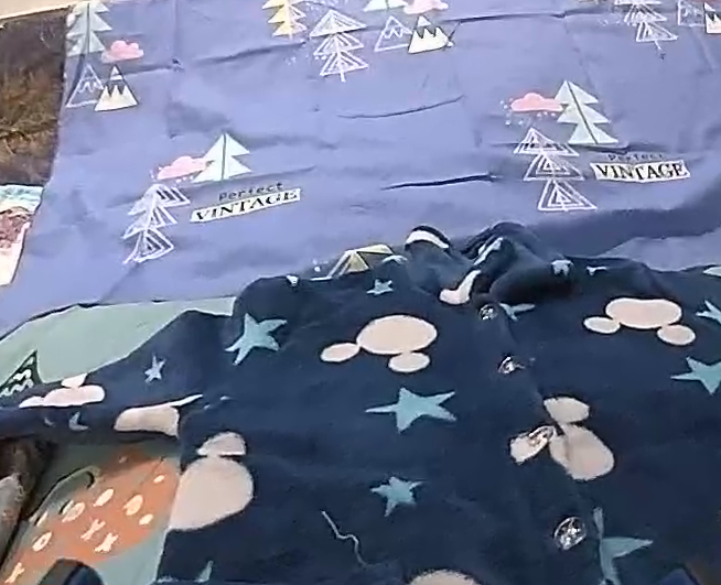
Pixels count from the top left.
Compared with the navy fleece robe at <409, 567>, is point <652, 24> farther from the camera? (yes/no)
yes
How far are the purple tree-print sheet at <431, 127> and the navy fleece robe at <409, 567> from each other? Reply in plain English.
Estimated: 85.1 cm.
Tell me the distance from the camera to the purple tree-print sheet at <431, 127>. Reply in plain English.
I'd estimate 103.3 cm.
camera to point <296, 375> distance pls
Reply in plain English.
Estimated at 46.0 cm.
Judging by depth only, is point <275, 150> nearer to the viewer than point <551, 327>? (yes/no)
no
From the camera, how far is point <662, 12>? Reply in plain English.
About 116.8 cm.
